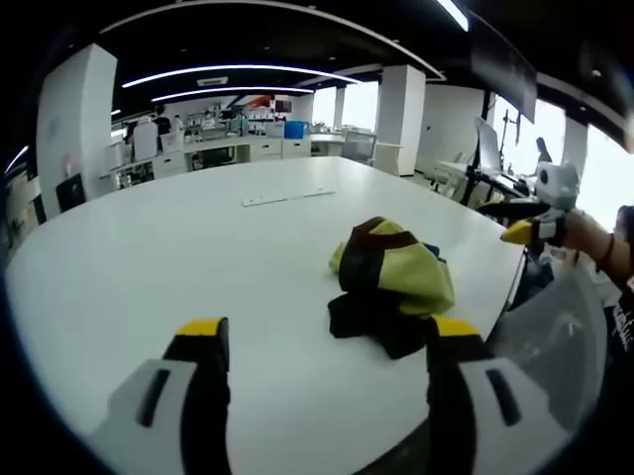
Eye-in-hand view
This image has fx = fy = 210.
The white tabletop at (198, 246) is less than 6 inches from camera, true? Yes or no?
no
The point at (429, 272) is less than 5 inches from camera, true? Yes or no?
no
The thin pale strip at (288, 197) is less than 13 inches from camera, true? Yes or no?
no
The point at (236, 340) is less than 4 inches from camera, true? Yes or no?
no
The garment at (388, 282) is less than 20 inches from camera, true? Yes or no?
yes
